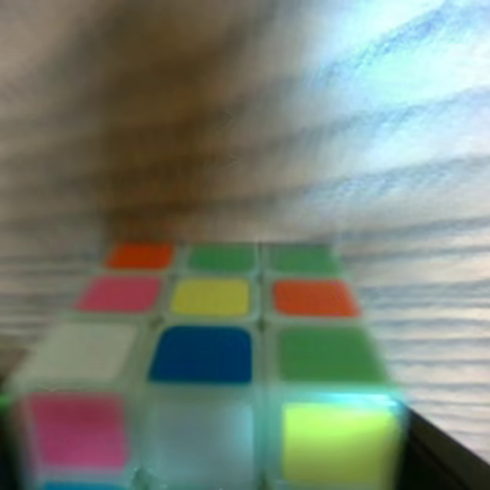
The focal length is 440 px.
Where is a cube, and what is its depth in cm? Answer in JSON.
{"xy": [200, 434], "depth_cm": 6.4}
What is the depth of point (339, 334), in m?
0.076
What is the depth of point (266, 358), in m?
0.070
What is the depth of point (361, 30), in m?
0.093
